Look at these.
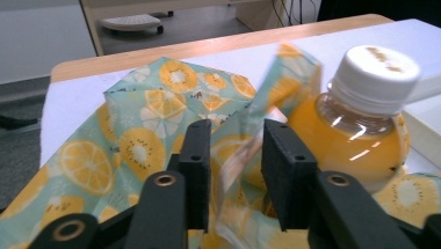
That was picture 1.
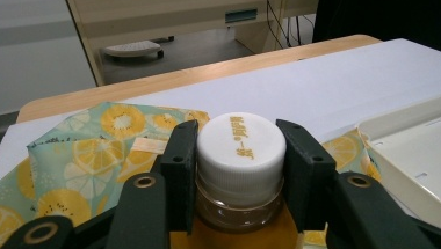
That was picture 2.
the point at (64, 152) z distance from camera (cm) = 20.9
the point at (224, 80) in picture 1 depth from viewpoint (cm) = 31.6
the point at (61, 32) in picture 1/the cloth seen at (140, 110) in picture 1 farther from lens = point at (61, 32) in picture 1
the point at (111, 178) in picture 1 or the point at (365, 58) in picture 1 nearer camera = point at (365, 58) in picture 1
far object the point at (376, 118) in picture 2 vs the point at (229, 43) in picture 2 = point at (229, 43) in picture 2
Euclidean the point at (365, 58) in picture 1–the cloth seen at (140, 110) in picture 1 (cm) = 17.9
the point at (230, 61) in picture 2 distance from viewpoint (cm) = 54.3
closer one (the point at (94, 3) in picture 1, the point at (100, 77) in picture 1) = point at (100, 77) in picture 1
